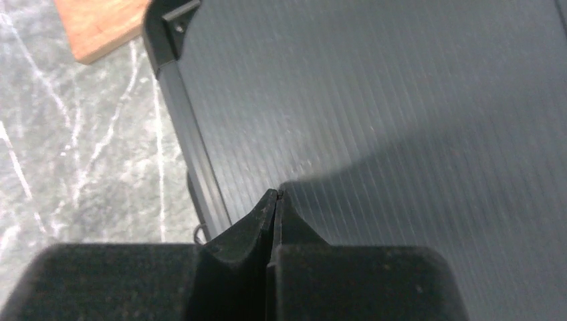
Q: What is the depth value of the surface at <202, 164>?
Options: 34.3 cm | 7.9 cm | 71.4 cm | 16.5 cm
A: 16.5 cm
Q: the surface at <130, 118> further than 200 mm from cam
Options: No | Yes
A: Yes
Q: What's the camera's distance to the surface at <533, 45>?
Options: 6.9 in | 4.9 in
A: 4.9 in
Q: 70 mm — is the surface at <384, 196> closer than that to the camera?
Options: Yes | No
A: No
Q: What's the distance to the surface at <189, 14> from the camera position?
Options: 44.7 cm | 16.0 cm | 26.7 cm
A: 16.0 cm
